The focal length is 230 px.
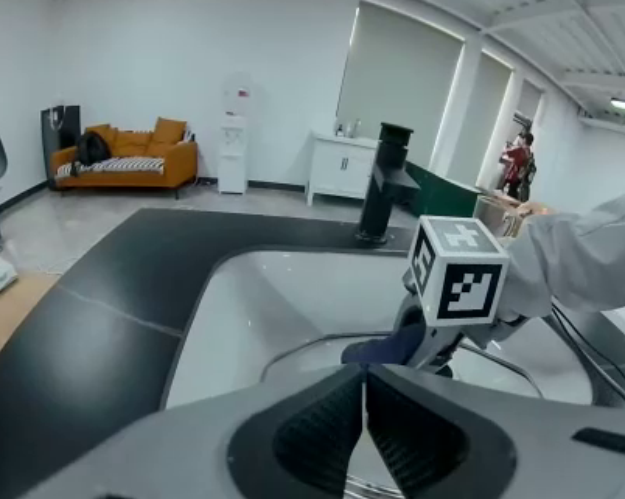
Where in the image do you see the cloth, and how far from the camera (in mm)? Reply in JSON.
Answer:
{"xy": [377, 352], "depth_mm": 266}

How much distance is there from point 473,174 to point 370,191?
12.460 feet

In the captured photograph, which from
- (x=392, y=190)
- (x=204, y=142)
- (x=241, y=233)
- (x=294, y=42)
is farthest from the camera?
(x=204, y=142)

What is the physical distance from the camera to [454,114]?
8.315 feet

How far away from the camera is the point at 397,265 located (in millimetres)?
341

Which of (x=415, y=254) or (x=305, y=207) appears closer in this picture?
(x=415, y=254)

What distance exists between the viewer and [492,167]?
2.90 meters

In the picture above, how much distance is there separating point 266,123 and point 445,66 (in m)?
2.43

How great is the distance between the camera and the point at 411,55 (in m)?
2.23

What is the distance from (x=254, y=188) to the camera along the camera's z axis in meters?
2.88

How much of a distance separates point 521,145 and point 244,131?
3705 millimetres

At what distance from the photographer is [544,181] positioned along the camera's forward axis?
2.95 meters

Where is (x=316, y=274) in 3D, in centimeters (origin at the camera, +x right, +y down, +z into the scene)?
(0.5, 3.4, 32.4)

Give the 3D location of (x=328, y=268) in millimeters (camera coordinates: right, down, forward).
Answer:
(22, 26, 325)

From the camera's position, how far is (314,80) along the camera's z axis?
236.3 centimetres

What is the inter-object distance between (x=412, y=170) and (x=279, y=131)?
1669mm

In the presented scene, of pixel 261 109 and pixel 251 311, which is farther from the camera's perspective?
pixel 261 109

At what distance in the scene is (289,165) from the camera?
2.84m
